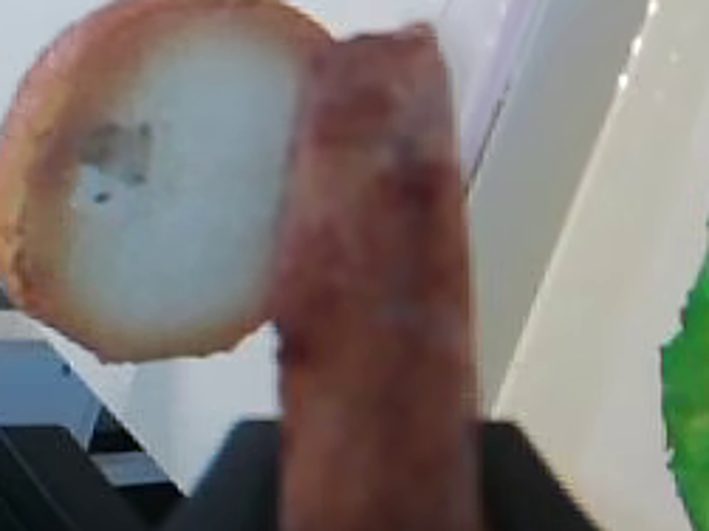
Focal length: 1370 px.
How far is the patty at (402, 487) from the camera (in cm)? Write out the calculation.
True size: about 1.3 cm
Edges: (281, 487), (479, 487)
Size in pixels = 479 - 281 = 198 px
Distance from the camera = focal length * true size / size in pixels = 1370 * 1.3 / 198 = 9.0 cm
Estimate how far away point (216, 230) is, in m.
0.324
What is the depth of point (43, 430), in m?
0.490
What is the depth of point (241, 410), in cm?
39.7
